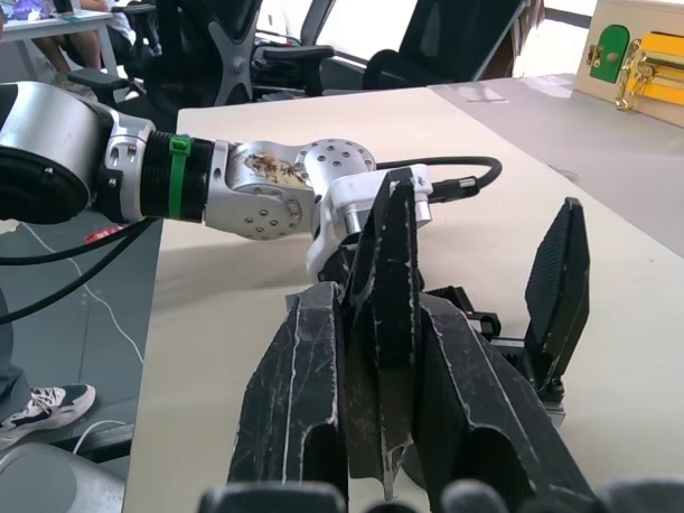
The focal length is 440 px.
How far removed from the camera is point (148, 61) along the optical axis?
1.39 meters

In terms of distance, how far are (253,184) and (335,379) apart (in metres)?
0.23

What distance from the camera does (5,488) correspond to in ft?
1.07

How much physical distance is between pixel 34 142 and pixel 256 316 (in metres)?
0.16

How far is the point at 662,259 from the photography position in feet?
1.10

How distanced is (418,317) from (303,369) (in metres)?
0.02

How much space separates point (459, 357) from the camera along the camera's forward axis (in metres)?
0.07

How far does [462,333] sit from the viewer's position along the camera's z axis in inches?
2.85

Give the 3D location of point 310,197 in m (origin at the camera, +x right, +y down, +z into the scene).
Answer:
(-0.020, -0.038, 0.287)

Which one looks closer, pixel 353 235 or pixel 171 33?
pixel 353 235

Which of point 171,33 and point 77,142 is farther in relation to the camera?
point 171,33

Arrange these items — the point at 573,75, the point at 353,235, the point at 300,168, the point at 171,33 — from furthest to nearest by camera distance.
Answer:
the point at 171,33, the point at 573,75, the point at 300,168, the point at 353,235

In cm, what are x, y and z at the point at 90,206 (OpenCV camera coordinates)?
(-15.9, -3.1, 27.8)

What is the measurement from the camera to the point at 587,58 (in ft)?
2.17

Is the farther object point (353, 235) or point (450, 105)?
point (450, 105)

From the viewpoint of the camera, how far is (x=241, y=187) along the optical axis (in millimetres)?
279

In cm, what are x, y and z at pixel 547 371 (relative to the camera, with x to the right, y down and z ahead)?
(7.7, 4.3, 16.3)

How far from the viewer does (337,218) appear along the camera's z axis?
22.6cm

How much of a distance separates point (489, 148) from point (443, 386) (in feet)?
1.65

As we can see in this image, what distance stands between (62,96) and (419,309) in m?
0.27

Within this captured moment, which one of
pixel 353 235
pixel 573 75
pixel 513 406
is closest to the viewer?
pixel 513 406

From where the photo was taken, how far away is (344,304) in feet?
0.27

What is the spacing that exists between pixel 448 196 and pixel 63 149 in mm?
221
